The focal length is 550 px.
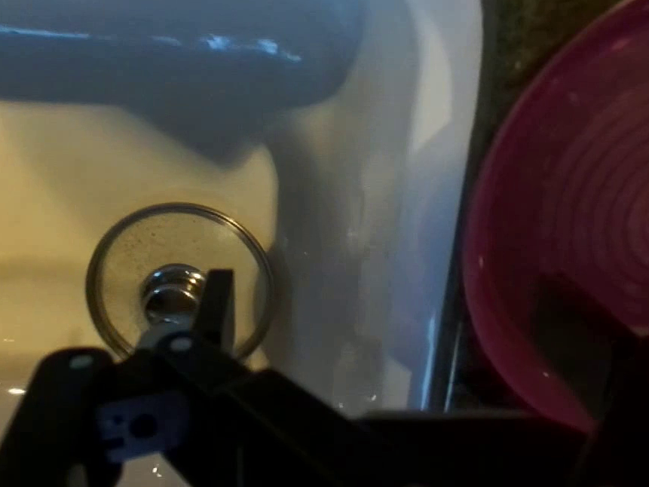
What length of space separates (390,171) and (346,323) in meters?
0.171

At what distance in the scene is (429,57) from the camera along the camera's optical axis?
0.796 feet

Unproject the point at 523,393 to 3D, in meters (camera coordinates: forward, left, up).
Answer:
(0.227, -0.078, -0.059)

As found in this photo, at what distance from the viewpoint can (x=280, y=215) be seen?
0.443 meters

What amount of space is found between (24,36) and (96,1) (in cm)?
6.7

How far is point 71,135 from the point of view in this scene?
1.342 ft

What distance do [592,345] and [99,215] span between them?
0.387 meters

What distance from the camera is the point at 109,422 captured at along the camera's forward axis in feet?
0.347

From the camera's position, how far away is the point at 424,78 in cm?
24.7

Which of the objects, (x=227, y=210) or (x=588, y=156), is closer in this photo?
(x=588, y=156)

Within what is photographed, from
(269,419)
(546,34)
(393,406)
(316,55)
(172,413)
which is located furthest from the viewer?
(316,55)

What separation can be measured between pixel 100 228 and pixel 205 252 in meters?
0.087

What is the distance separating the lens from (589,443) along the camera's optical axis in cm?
8.3

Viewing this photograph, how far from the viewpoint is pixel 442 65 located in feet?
0.792

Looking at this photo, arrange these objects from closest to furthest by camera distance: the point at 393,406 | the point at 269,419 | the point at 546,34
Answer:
the point at 269,419, the point at 546,34, the point at 393,406

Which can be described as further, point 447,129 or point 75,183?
point 75,183

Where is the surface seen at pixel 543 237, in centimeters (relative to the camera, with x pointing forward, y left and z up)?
(23.2, -8.8, 0.3)

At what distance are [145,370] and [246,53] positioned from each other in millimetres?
324

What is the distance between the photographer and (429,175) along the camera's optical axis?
258 mm

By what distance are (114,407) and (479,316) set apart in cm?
15.4

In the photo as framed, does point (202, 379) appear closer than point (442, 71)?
Yes

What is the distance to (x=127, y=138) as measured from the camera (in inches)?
16.29

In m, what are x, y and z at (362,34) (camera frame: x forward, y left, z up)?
(0.312, -0.021, 0.118)
